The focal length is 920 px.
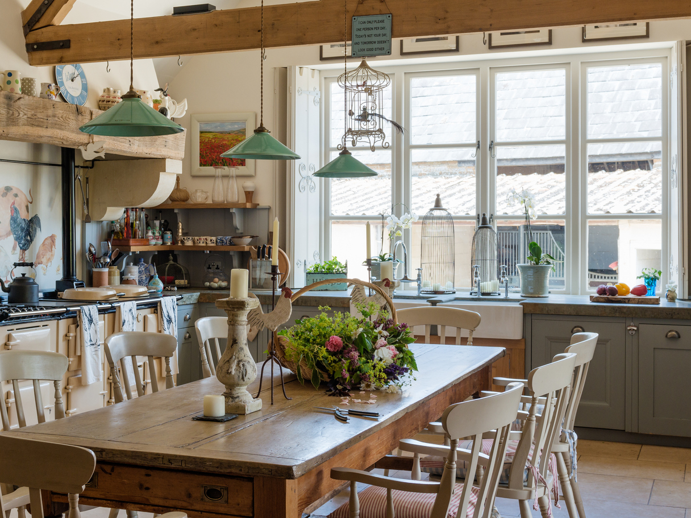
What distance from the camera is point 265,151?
4.00 meters

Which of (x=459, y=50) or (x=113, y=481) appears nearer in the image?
(x=113, y=481)

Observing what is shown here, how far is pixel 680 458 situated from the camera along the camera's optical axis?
6.18 m

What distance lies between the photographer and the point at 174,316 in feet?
22.4

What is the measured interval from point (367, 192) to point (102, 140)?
99.7 inches

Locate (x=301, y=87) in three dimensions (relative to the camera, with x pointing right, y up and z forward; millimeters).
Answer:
(-370, 1439, 7679)

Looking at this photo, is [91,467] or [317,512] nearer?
[91,467]

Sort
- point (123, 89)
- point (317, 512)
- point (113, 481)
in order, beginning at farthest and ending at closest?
point (123, 89), point (317, 512), point (113, 481)

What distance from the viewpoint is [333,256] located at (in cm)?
808

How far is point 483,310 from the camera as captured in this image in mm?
6645

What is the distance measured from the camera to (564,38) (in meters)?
7.16

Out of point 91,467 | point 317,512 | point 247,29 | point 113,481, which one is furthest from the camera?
point 247,29

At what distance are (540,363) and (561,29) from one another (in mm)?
2568

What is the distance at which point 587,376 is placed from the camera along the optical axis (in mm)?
6660

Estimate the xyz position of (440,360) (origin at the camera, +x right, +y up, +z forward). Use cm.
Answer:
(45, -50, 459)

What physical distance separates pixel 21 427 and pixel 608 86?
5557 millimetres

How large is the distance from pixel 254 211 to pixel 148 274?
3.64 feet

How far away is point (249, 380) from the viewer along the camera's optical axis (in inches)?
127

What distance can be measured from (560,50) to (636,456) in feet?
10.0

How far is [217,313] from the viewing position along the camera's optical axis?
7412 mm

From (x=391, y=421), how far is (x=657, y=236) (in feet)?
15.2

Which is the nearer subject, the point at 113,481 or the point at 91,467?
the point at 91,467

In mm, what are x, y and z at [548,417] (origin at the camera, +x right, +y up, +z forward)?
(748, -588, 3559)
